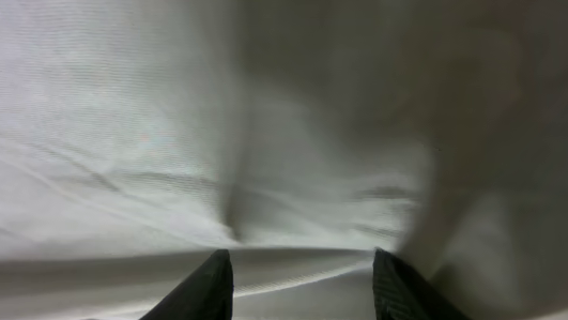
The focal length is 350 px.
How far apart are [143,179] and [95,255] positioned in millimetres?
48

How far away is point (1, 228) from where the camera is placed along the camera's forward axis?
132 millimetres

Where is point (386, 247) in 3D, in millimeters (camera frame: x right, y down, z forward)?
(31, 26, 102)

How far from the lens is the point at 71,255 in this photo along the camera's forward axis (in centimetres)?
13.6

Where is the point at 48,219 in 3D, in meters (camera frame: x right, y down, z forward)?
(-0.083, 0.021, 0.127)

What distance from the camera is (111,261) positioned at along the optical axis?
0.134 metres

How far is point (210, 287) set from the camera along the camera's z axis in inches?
2.89

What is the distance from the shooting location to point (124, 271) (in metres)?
0.135

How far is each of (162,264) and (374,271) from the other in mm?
78

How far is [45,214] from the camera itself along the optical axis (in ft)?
0.411

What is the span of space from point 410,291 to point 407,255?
35mm

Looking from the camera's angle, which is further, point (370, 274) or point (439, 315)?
point (370, 274)

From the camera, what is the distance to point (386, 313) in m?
0.084

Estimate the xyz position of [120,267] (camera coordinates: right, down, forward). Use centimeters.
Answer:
(-6.1, 4.0, 13.5)

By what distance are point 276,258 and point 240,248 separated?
13mm

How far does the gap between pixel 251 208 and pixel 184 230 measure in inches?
1.08

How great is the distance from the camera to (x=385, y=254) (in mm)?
88

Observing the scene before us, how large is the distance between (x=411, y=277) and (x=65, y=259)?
0.128 meters

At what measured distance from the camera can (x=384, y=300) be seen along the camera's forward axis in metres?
0.086
